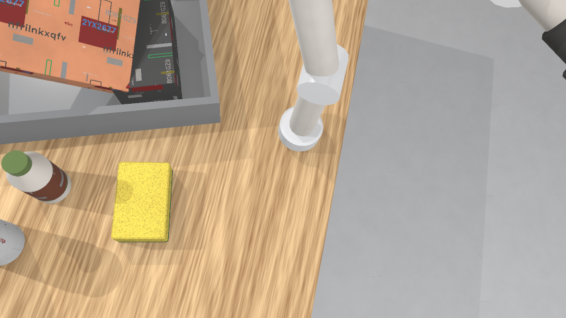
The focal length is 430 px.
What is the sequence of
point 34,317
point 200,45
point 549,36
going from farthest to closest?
point 200,45, point 34,317, point 549,36

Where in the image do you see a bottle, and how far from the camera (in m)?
(36, 176), 0.551 m

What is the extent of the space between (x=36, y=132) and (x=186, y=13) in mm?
316

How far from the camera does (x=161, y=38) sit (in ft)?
2.15

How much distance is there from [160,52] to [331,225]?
0.87 metres

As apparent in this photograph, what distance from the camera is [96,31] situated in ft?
1.96

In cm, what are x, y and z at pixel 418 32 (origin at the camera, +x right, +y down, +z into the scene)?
(51.0, -47.9, 162.5)

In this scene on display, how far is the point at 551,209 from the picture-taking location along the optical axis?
146.3cm

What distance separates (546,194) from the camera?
147.8 centimetres

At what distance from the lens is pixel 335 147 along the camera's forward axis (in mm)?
715

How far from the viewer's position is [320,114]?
60.8 centimetres

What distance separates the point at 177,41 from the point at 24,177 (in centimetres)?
33.2

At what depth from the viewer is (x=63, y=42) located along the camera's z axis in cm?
57.2

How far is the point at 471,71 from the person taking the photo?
1599mm

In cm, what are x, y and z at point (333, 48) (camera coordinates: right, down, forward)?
(5.4, -12.0, 46.6)

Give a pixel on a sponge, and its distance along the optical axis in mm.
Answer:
(142,202), 613 mm

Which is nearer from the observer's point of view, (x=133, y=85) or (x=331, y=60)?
(x=331, y=60)

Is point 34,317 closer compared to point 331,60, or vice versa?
point 331,60

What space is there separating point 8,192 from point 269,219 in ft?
1.27
